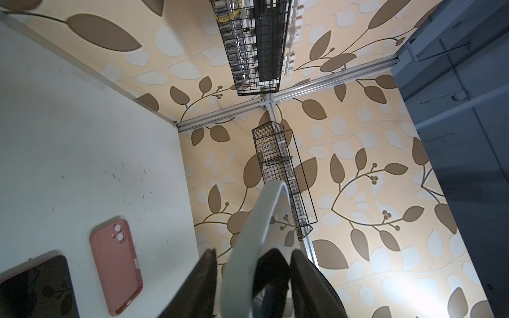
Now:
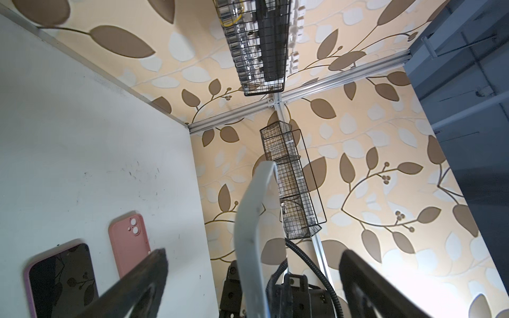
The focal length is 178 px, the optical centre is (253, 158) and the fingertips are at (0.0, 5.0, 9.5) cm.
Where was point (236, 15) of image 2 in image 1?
[233, 10]
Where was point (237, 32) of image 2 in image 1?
[233, 29]
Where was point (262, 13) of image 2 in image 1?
[261, 10]
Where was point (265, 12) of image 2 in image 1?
[264, 9]
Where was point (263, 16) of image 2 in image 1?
[261, 13]
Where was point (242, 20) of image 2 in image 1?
[239, 17]
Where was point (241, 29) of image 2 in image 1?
[238, 26]
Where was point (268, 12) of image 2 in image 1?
[266, 9]
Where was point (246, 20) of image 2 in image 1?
[243, 16]
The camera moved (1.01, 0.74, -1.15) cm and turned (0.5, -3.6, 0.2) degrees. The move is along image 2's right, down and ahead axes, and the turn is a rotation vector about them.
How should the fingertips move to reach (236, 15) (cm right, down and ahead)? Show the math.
Match in image 1: (233, 10)
Lens distortion: small
With the camera's turn undone = (233, 10) rotated by (-0.5, 3.6, -0.2) degrees = (244, 13)
Parallax in x = 244 - 236 = 8 px, too small to triangulate
Estimated depth ≈ 22.3 cm
Right of the camera ≈ -2.2 cm
Down from the camera ≈ -16.9 cm
Offset = (right, down, depth) - fingertips = (-2.2, -16.9, 22.3) - (0.0, 5.0, 9.5) = (-2.2, -21.9, 12.8) cm
Would closing now pinch that exact spot? no
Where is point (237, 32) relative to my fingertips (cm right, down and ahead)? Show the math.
Match in image 1: (233, 29)
Lens distortion: small
With the camera's turn undone = (233, 29) rotated by (-0.5, 3.6, -0.2) degrees = (244, 32)
Parallax in x = 244 - 237 = 7 px, too small to triangulate
Estimated depth ≈ 24.9 cm
Right of the camera ≈ -2.3 cm
Down from the camera ≈ -16.6 cm
Offset = (right, down, depth) - fingertips = (-2.3, -16.6, 24.9) - (0.0, 5.0, 9.5) = (-2.3, -21.6, 15.4) cm
Would closing now pinch that exact spot? no
